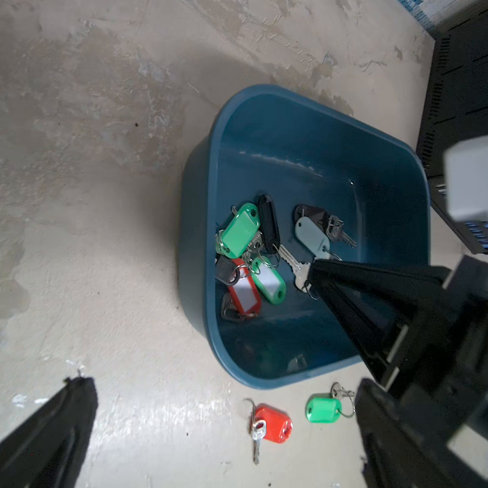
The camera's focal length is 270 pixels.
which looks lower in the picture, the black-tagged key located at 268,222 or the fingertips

the fingertips

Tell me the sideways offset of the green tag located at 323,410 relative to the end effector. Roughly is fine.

10 cm to the right

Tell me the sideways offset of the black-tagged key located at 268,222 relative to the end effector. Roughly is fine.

4 cm to the right

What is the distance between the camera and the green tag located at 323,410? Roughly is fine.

27 cm

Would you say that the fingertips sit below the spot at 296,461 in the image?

no

